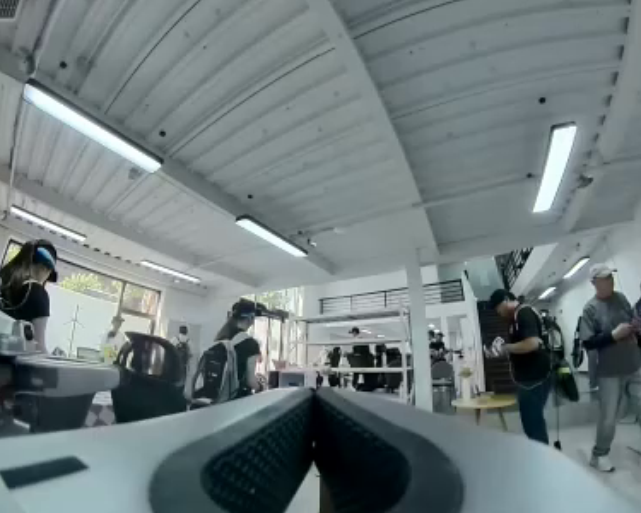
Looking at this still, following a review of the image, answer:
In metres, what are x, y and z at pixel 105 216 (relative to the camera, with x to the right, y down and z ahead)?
(-3.158, -0.605, 3.131)

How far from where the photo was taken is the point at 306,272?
498.7 centimetres

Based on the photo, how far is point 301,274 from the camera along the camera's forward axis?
5.10 meters

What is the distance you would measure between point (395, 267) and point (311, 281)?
5.590 feet

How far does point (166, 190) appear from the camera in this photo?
2.71 m

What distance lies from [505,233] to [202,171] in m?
4.15

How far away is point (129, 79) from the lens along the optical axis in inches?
57.62

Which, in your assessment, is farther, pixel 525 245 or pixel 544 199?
pixel 525 245

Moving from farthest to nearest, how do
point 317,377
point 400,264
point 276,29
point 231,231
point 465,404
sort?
1. point 400,264
2. point 231,231
3. point 317,377
4. point 465,404
5. point 276,29

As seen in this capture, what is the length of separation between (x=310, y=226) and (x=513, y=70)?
277.9cm

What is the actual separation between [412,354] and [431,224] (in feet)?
6.22

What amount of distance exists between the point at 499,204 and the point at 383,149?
179.9cm

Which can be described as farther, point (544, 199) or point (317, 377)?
point (317, 377)

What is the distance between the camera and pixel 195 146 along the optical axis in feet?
7.06

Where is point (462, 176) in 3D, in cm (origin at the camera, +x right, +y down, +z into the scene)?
(148.8, -84.2, 245.6)

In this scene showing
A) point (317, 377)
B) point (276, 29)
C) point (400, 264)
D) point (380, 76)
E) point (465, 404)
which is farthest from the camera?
point (400, 264)

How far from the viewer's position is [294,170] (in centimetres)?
249.1

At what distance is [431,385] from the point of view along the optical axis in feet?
10.81

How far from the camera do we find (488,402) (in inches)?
68.51

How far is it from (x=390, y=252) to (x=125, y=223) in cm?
420.4

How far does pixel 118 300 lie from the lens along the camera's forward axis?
14.756ft

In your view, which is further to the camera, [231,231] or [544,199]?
[231,231]

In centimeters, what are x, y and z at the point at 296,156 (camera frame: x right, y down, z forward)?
(-22.3, -93.4, 231.8)
